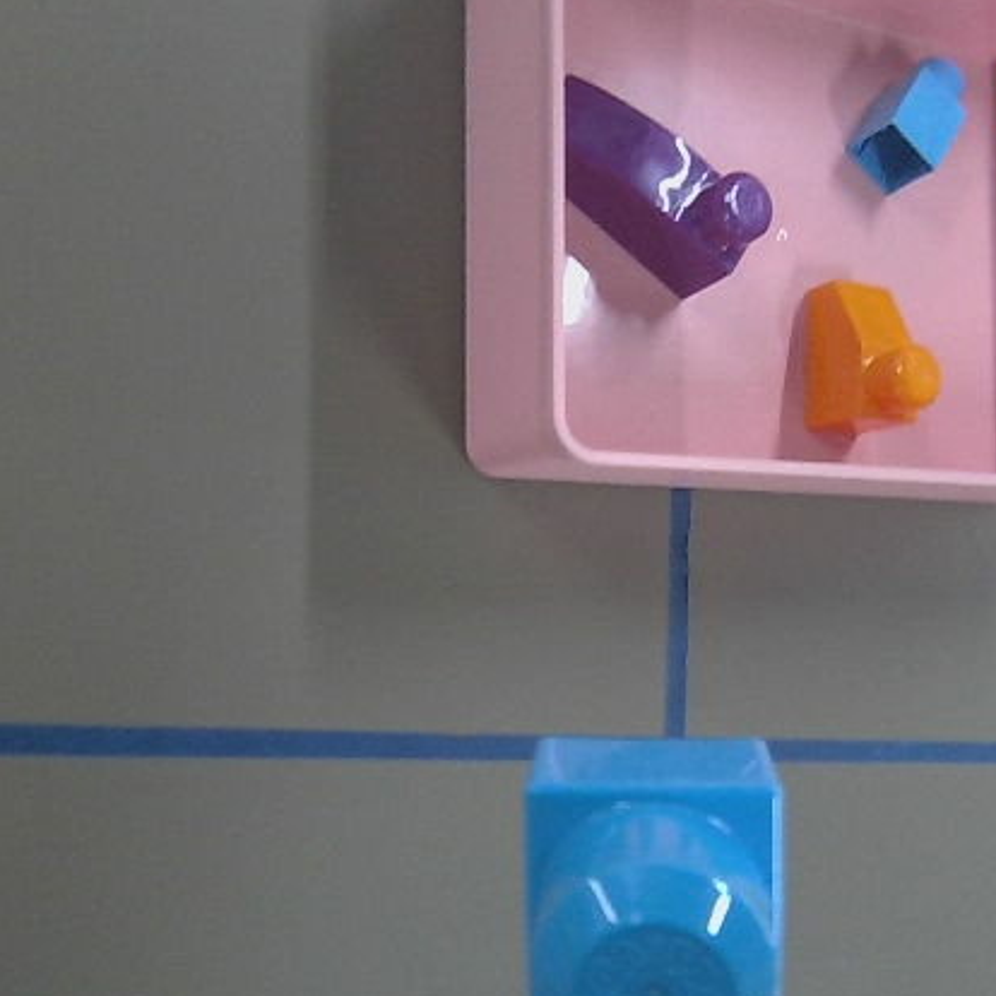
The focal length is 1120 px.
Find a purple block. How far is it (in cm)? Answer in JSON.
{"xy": [686, 217], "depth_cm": 43.4}
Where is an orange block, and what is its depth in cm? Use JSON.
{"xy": [874, 378], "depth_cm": 47.4}
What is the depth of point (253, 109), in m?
0.40
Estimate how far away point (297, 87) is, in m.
0.41
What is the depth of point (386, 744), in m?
0.41
